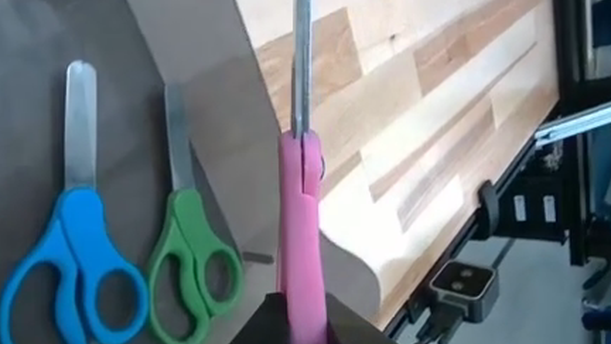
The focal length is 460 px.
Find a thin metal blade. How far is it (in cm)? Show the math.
Position in the image: (81, 99)
Edges: (80, 61), (80, 184)
Apparent size = 184 − 61 = 123 px
Real size ≈ 4.9 cm
Distance from the camera = focal length × real size ÷ apparent size = 460 × 4.9 ÷ 123 = 18.3 cm
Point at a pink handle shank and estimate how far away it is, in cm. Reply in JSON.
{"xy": [301, 282], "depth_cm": 9.5}
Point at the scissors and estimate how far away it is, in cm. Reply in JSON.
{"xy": [75, 247], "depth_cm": 18.1}
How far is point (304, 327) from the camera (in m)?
0.088
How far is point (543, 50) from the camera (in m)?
0.578
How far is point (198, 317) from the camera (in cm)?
22.9
